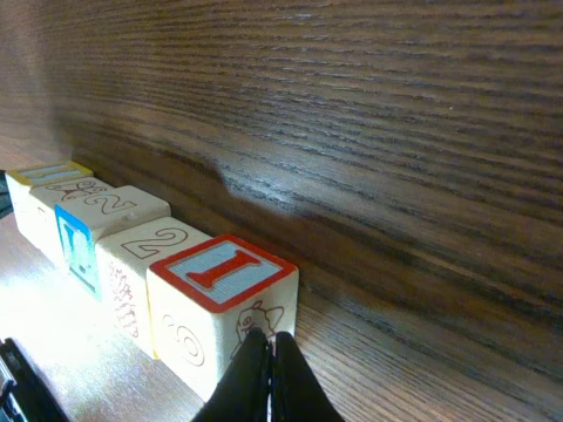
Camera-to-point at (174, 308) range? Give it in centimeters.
Approximately 9.6 cm

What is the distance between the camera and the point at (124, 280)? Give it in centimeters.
Approximately 11.1 cm

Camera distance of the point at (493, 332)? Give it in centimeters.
Approximately 7.5 cm

